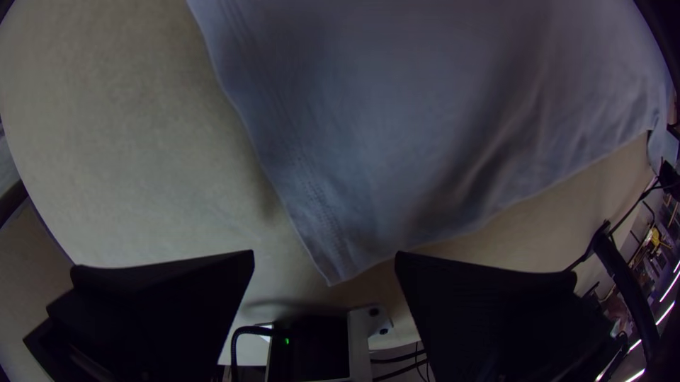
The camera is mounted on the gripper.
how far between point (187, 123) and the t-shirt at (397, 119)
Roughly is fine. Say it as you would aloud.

four inches

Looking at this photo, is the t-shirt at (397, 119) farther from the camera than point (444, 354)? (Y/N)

Y

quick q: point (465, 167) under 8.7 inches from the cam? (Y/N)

Y

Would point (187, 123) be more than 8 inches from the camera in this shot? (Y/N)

N

